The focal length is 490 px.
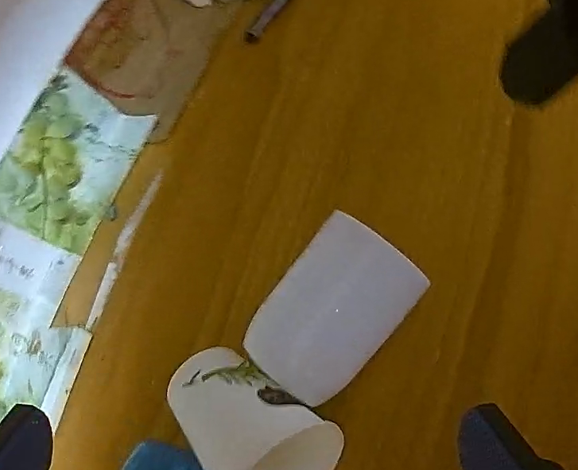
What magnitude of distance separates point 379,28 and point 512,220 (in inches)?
8.03

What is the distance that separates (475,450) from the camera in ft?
0.291

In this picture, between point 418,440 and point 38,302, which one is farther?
point 38,302

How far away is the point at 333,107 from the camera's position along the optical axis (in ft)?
1.184

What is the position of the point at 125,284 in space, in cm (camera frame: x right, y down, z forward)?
(-13.5, 4.0, 38.6)

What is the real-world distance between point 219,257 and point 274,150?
0.300 feet

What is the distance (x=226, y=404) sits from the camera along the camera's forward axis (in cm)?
23.5

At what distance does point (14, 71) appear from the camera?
37.1 centimetres

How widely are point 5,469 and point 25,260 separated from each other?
39.1 cm

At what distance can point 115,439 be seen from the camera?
0.325 m

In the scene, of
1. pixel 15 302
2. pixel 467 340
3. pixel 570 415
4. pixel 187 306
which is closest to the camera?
pixel 570 415

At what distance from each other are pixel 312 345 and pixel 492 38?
0.847 feet

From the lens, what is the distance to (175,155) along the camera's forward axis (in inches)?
16.67

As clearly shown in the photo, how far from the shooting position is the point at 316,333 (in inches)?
9.28

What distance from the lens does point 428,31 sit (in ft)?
1.148

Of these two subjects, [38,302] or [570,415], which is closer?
[570,415]

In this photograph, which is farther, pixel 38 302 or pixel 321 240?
pixel 38 302

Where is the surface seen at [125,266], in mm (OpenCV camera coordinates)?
(-137, 25, 395)

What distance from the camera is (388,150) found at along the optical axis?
1.056 ft

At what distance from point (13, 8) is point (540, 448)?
50.6 centimetres

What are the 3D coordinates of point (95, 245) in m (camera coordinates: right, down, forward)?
(-0.178, 0.008, 0.425)

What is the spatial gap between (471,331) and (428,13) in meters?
0.256

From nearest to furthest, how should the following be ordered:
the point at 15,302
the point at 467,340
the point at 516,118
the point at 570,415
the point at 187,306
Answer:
the point at 570,415, the point at 467,340, the point at 516,118, the point at 187,306, the point at 15,302
